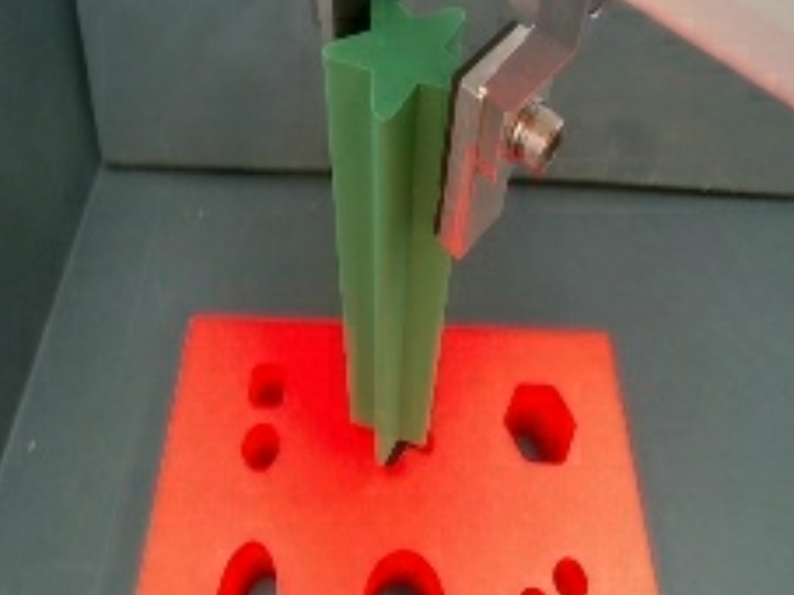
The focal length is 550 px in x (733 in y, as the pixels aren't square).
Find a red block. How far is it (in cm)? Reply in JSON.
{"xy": [536, 575], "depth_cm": 24.5}
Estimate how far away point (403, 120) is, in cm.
12.4
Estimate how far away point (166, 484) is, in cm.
26.2
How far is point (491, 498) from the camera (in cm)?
26.1
